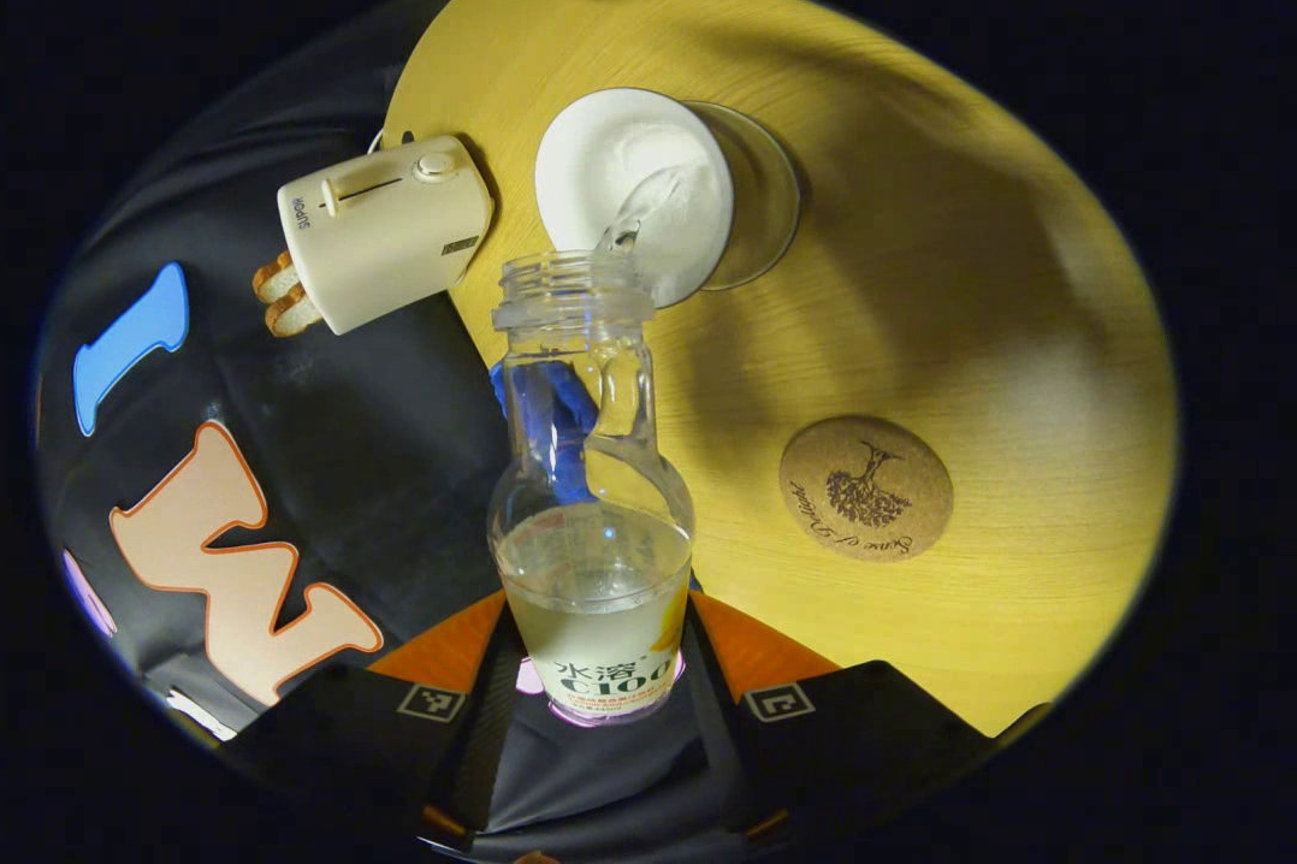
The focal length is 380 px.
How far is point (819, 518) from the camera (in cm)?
18.5
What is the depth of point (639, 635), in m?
0.093
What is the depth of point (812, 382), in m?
0.145
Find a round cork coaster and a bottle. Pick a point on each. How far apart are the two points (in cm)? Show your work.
Round cork coaster: pixel (863, 474), depth ≈ 14.6 cm
Bottle: pixel (590, 519), depth ≈ 8.8 cm
Gap across the image ≈ 12.1 cm
Depth gap = 14.6 - 8.8 = 5.8 cm
Straight-line distance = √(gap across the image² + depth gap²) = √(12.1² + 5.8²) = 13.4 cm
